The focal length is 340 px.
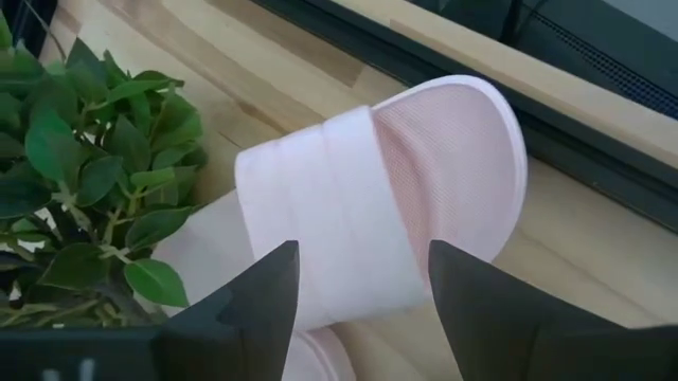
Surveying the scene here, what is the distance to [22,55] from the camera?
0.164m

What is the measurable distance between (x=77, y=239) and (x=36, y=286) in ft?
0.104

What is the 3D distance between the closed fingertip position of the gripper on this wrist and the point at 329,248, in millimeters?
46

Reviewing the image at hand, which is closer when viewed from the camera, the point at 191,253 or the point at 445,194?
the point at 445,194

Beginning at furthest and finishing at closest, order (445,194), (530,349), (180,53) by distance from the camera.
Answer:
(180,53) → (445,194) → (530,349)

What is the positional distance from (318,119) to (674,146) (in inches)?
6.95

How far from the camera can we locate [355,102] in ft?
0.710

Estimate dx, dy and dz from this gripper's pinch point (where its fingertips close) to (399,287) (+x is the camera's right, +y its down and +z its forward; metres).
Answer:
(0.018, 0.023, 0.042)

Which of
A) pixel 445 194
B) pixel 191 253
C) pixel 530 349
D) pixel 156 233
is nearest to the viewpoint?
pixel 530 349

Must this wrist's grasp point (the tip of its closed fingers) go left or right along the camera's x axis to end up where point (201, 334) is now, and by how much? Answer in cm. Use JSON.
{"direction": "left", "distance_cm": 2.7}

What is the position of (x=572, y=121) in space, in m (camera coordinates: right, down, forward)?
(0.105, -0.032, 0.152)

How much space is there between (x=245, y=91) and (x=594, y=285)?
24.2 centimetres

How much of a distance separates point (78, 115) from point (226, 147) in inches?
4.03

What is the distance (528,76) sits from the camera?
0.172 meters

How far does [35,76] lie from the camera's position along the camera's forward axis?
158 millimetres

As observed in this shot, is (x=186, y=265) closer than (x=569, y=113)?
No

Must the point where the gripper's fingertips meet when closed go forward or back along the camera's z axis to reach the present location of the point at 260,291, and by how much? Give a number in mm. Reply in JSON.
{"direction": "back", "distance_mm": 39}

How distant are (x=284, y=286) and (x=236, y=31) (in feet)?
0.782

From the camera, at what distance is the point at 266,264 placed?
0.278ft

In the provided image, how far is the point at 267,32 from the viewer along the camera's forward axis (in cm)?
24.8

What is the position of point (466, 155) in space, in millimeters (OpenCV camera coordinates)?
(55, -16, 144)

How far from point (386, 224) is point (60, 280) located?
13.4 centimetres

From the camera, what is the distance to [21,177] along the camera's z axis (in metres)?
0.149

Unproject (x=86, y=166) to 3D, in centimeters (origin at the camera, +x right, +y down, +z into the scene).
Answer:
(-11.4, -1.2, 15.6)

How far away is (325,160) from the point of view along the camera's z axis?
0.510 feet

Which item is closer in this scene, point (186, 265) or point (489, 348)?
point (489, 348)

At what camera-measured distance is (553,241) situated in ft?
0.553
